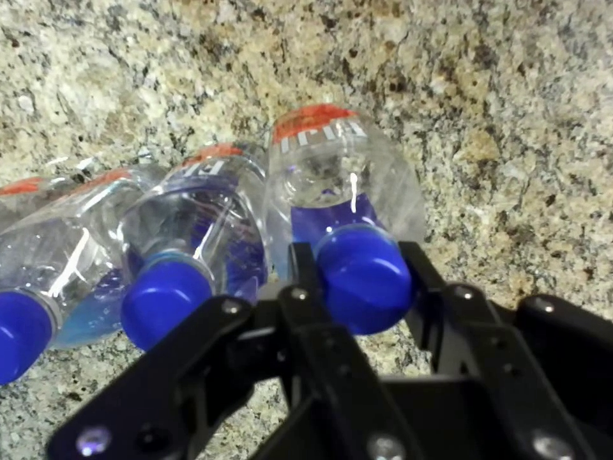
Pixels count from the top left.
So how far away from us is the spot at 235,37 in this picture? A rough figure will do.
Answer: It's 29 cm away.
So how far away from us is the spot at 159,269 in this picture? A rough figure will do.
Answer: It's 16 cm away.
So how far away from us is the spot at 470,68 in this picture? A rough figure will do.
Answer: It's 30 cm away.
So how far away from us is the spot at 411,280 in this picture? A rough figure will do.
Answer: It's 15 cm away.
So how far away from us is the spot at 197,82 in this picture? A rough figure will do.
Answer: It's 30 cm away.
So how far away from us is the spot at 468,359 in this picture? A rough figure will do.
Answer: It's 10 cm away.
